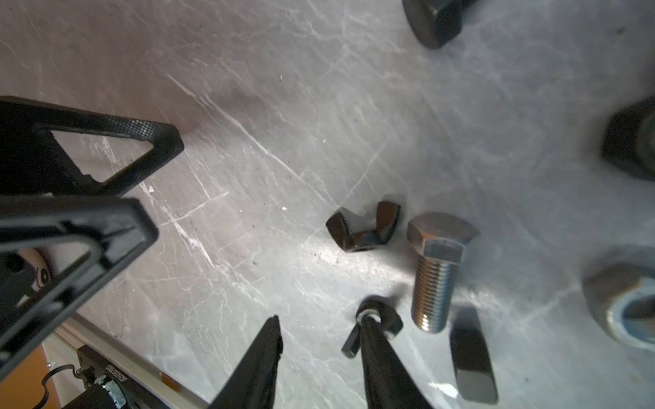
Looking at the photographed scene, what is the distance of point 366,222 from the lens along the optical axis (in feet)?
0.401

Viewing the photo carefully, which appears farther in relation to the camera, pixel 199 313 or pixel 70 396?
pixel 70 396

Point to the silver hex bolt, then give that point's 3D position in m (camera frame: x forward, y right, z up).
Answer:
(435,272), at (0.095, 0.047, -0.029)

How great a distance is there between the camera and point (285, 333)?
6.46 inches

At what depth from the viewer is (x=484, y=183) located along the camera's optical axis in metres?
0.097

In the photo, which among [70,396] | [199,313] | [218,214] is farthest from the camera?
[70,396]

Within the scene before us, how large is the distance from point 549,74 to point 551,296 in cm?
8.1

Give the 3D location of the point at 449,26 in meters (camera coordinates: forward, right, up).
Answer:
(0.077, 0.044, 0.054)

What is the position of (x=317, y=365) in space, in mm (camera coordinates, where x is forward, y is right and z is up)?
(157, -2, -107)

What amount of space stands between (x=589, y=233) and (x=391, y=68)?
0.321 ft

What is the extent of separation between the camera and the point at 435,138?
0.331ft

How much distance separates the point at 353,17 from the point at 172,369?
33.9cm

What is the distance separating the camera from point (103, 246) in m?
0.063

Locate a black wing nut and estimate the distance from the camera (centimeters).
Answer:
(393, 320), 11.6 centimeters

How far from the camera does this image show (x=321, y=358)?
0.508 ft

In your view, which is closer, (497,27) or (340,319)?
(497,27)

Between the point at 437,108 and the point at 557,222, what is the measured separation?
62 mm

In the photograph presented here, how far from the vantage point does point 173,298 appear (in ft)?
0.717

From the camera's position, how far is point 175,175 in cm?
18.1
